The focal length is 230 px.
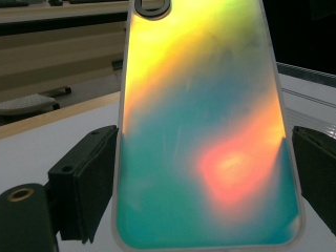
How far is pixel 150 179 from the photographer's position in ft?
0.27

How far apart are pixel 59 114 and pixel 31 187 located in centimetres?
43.6

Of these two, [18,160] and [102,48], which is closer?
[18,160]

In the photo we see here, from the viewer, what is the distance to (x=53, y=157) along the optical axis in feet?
1.03

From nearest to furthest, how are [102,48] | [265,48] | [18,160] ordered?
[265,48]
[18,160]
[102,48]

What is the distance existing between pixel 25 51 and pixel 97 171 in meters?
1.38

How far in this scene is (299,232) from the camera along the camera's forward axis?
75 mm

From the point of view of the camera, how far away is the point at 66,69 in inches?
52.92

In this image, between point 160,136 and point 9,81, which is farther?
point 9,81

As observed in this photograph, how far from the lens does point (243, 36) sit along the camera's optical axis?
98 mm

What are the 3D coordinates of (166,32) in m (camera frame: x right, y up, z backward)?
(-0.001, 0.042, -0.102)

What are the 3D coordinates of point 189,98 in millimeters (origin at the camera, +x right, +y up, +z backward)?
(9, 11, -90)

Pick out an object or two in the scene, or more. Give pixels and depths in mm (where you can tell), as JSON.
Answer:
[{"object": "tray", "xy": [324, 100]}, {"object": "case", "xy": [204, 131], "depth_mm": 85}]

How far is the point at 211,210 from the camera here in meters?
0.08

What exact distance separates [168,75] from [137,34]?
26 millimetres

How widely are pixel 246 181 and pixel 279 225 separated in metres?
0.02

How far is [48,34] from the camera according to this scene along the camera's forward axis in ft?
3.98

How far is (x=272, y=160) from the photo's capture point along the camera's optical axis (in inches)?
3.15
